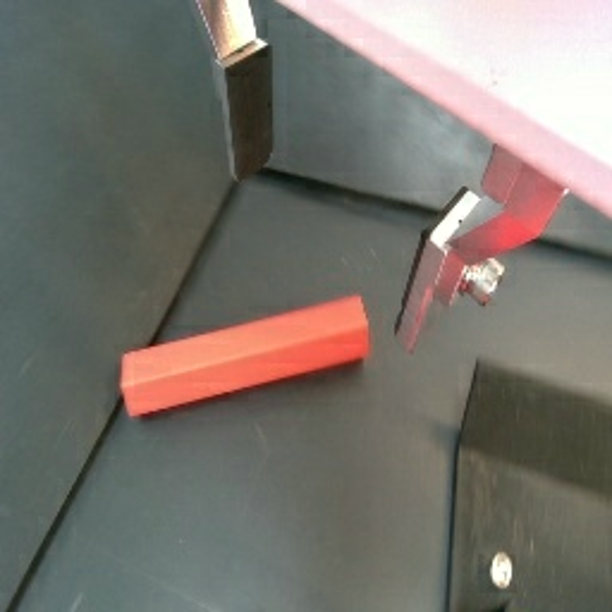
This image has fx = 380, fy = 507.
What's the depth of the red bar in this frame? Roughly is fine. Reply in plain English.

Measured from the camera, the red bar is 23 cm away.

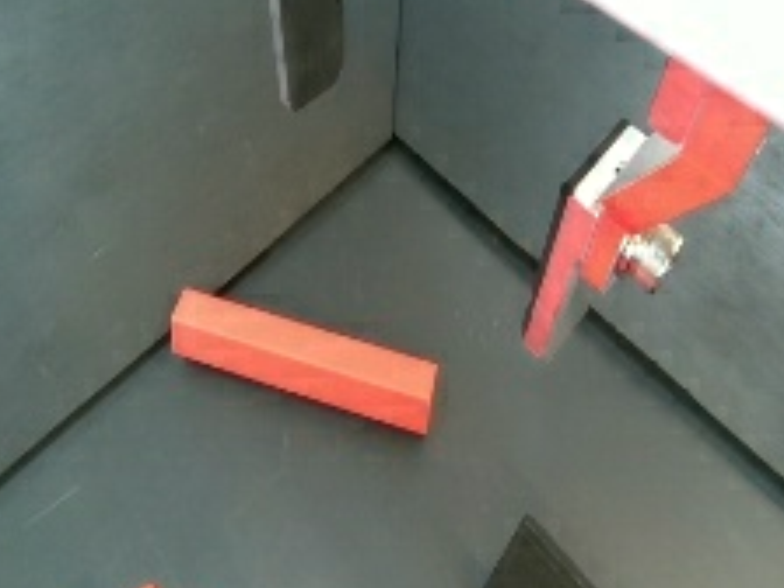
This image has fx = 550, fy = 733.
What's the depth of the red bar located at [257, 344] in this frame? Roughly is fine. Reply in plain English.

Measured from the camera, the red bar located at [257, 344] is 30 cm away.

